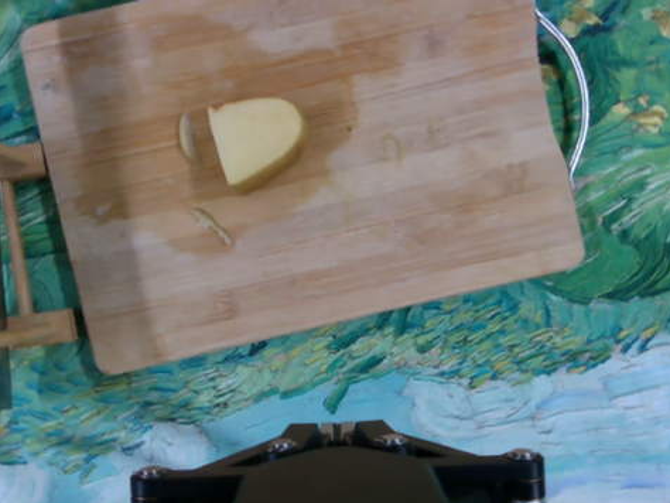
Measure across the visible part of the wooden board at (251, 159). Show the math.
Physical span ≈ 32.6 cm
Edge pixels: (59, 203), (543, 94)
Apparent span = √((543 - 59)² + (203 - 94)²) = 496 px
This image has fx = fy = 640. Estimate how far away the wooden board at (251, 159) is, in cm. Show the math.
Distance from the camera = focal length × physical span / apparent span = 640 × 32.6 / 496 = 42.1 cm
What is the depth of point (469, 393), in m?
0.441
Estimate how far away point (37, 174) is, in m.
0.423
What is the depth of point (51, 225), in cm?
43.6
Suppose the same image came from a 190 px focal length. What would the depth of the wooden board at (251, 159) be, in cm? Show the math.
Distance from the camera = focal length × physical span / apparent span = 190 × 32.6 / 496 = 12.5 cm
